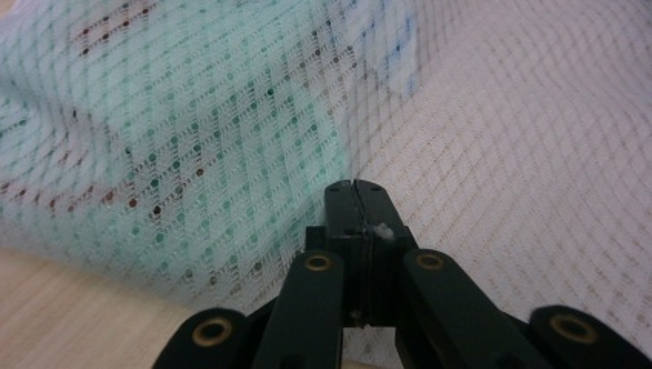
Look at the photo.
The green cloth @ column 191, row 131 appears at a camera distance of 0.14 meters.
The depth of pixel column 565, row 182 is 0.15 meters.
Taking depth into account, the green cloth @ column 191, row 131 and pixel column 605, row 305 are 0.18 meters apart.
